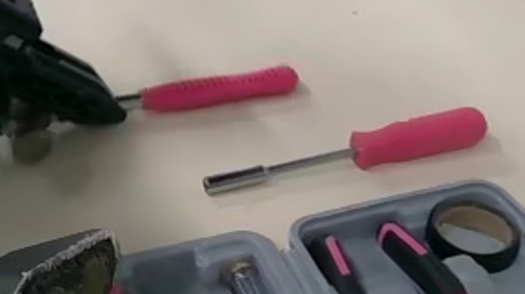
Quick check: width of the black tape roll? 4.1 centimeters
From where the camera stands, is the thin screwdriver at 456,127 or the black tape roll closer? The black tape roll
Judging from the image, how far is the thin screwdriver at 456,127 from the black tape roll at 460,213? 7.5 centimeters
